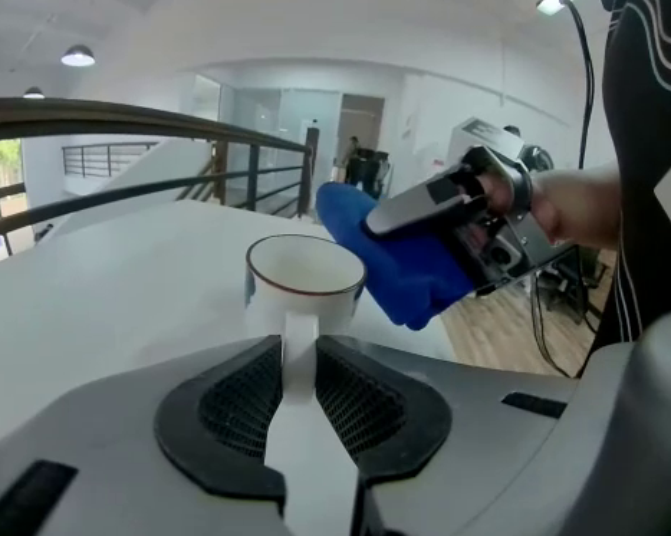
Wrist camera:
### Which has more distance from the camera: point <427, 145> or the cloth at <404, 268>?
point <427, 145>

### Can you tell if point <494, 199> is closer to the camera than point <392, 378>? Return a boolean.
false

### 390 cm — is point <449, 322> closer than that to the camera? Return a boolean.
true

### Please determine how far apart the cloth at <404, 268> and point <427, 145> are.
296 cm

### How far is point <437, 95> to point <410, 65>?
53 cm

### How far away from the viewer does point <437, 95> sit?
220 cm

